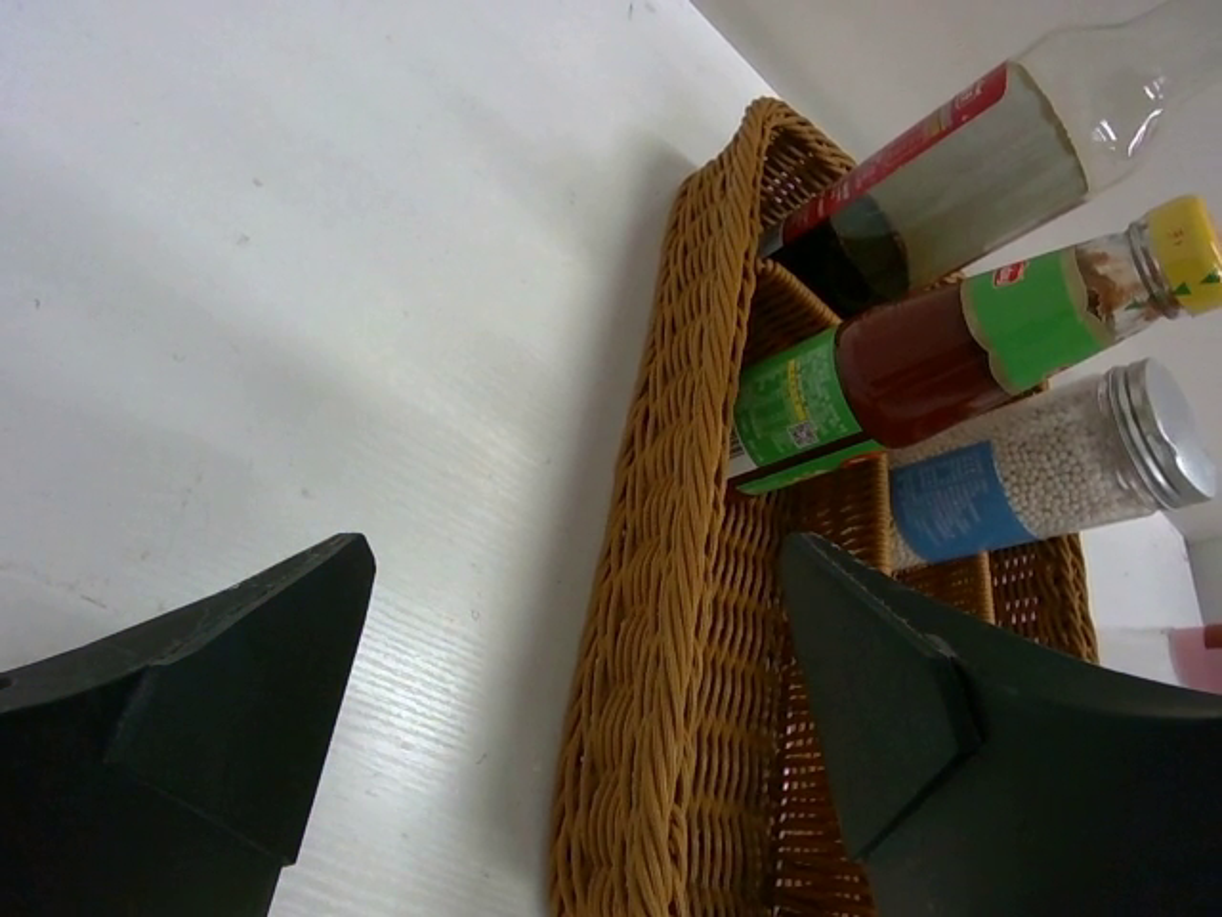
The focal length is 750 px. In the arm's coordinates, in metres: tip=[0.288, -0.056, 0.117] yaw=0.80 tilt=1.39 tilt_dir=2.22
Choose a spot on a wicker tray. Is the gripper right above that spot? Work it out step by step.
Wicker tray: pixel (663, 778)
Where the gripper would land: (362, 645)
Error right in the picture ≈ 0.063 m
Error up in the picture ≈ -0.038 m
Picture right, in the arm's axes = (cos(yaw), sin(yaw)) = (cos(0.80), sin(0.80)) = (0.697, 0.717)
Picture up, in the arm's axes = (-sin(yaw), cos(yaw)) = (-0.717, 0.697)
Move = error right · picture right + error up · picture up = 0.063 · (0.697, 0.717) + (-0.038) · (-0.717, 0.697) = (0.071, 0.019) m
New position = tip + move = (0.288, -0.056) + (0.071, 0.019) = (0.359, -0.037) m
Distance to move = √(0.071² + 0.019²) = 0.073 m
Lined up (within 0.02 m)? 0.073 ≥ 0.02, so no
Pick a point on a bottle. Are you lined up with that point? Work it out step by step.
Bottle: pixel (1051, 128)
Where the gripper would land: (362, 645)
Error right in the picture ≈ 0.162 m
Error up in the picture ≈ 0.179 m
Picture right, in the arm's axes = (cos(yaw), sin(yaw)) = (cos(0.80), sin(0.80)) = (0.697, 0.717)
Picture up, in the arm's axes = (-sin(yaw), cos(yaw)) = (-0.717, 0.697)
Move = error right · picture right + error up · picture up = 0.162 · (0.697, 0.717) + 0.179 · (-0.717, 0.697) = (-0.015, 0.241) m
New position = tip + move = (0.288, -0.056) + (-0.015, 0.241) = (0.273, 0.185) m
Distance to move = √((-0.015)² + 0.241²) = 0.241 m
Lined up (within 0.02 m)? 0.241 ≥ 0.02, so no
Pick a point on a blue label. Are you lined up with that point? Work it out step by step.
Blue label: pixel (951, 511)
Where the gripper would land: (362, 645)
Error right in the picture ≈ 0.221 m
Error up in the picture ≈ 0.074 m
Picture right, in the arm's axes = (cos(yaw), sin(yaw)) = (cos(0.80), sin(0.80)) = (0.697, 0.717)
Picture up, in the arm's axes = (-sin(yaw), cos(yaw)) = (-0.717, 0.697)
Move = error right · picture right + error up · picture up = 0.221 · (0.697, 0.717) + 0.074 · (-0.717, 0.697) = (0.101, 0.210) m
New position = tip + move = (0.288, -0.056) + (0.101, 0.210) = (0.389, 0.154) m
Distance to move = √(0.101² + 0.210²) = 0.233 m
Lined up (within 0.02 m)? 0.233 ≥ 0.02, so no
